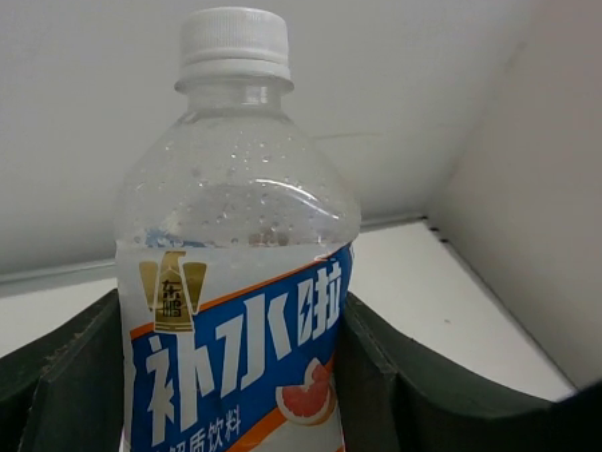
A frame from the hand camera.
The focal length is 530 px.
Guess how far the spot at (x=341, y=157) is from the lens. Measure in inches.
30.7 inches
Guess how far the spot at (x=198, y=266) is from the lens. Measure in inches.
4.3 inches
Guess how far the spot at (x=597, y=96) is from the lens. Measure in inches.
28.1 inches
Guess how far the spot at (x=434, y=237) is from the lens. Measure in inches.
35.0 inches
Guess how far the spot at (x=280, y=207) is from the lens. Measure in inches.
4.6 inches
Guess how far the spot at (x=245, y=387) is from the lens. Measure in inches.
4.4 inches
